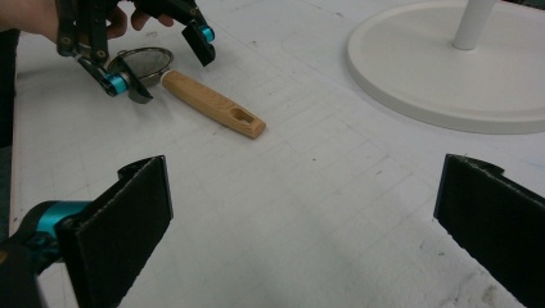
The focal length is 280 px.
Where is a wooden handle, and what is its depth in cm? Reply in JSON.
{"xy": [199, 96], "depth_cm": 23.9}
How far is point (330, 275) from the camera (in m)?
0.146
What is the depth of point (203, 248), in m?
0.164
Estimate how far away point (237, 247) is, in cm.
16.3
